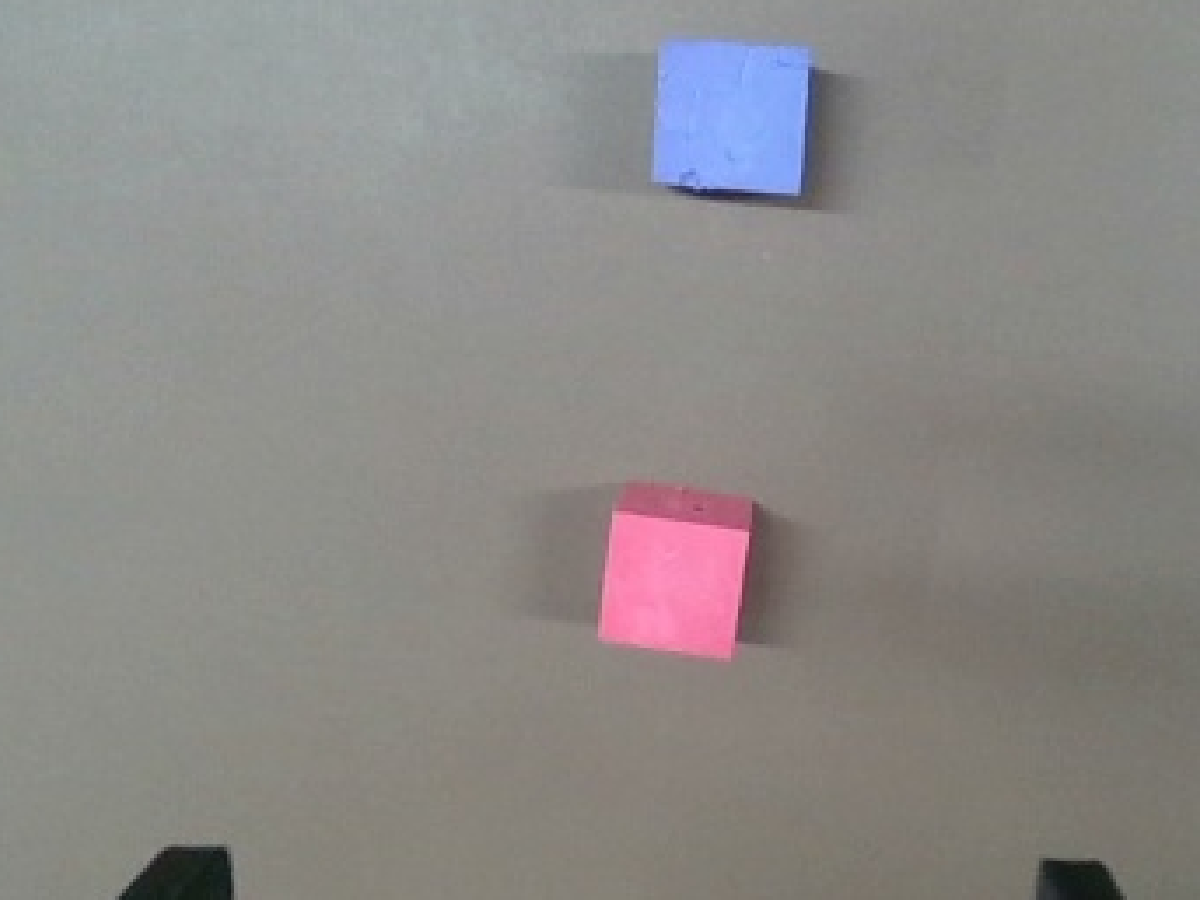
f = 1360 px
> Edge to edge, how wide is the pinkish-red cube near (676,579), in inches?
2.3 in
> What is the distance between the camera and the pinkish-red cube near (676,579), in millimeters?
589 mm
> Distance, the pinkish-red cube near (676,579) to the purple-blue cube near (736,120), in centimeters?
19.6 cm
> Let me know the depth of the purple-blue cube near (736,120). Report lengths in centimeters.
55.4 cm
